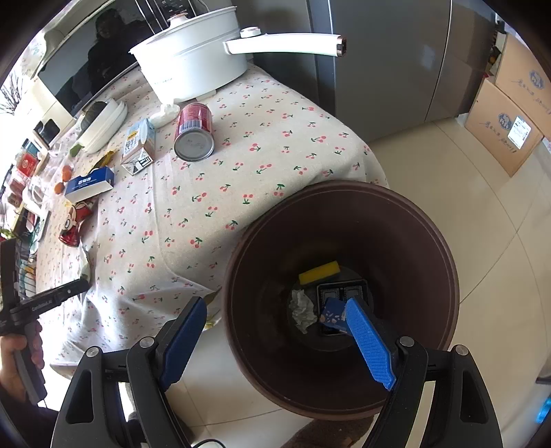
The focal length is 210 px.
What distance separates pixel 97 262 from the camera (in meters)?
0.214

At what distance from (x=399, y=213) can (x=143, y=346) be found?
262 mm

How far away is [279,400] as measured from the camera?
16.0cm

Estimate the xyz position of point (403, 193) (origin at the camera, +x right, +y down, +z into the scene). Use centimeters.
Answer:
(34.9, -13.5, 50.3)

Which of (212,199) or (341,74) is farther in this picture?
(341,74)

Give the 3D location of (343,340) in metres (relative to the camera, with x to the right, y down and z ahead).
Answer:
(0.147, 0.216, 0.417)

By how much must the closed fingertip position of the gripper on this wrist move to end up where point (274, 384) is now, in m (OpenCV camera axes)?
(-0.004, 0.108, 0.053)

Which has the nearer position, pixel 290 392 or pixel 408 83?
pixel 290 392

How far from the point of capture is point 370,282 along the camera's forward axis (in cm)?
40.3

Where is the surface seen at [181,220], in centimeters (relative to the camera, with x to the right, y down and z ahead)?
(-10.3, -2.4, 21.2)

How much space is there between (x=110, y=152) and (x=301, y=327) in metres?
0.537

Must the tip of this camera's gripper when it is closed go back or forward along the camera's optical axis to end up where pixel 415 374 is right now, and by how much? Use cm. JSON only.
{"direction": "back", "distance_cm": 7.9}

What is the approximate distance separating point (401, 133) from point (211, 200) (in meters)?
0.697

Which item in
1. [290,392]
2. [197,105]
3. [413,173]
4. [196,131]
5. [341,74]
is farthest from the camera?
[413,173]

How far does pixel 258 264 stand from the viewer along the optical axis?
25.3 centimetres

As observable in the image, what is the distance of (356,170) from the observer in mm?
223

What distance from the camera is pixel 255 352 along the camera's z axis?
0.216 m

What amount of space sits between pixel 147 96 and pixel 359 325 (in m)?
0.684

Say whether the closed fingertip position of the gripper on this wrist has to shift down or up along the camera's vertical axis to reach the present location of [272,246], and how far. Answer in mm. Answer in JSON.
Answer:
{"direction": "up", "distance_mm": 32}

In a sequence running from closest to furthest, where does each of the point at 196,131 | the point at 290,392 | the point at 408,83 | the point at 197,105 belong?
1. the point at 290,392
2. the point at 196,131
3. the point at 197,105
4. the point at 408,83

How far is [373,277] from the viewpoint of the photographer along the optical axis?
0.380m

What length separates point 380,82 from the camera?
0.343 meters

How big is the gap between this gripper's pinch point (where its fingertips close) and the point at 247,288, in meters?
0.124

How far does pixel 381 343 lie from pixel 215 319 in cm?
34.2

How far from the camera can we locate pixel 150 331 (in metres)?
0.285

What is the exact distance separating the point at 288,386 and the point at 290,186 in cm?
21.0

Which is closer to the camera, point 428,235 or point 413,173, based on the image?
point 428,235
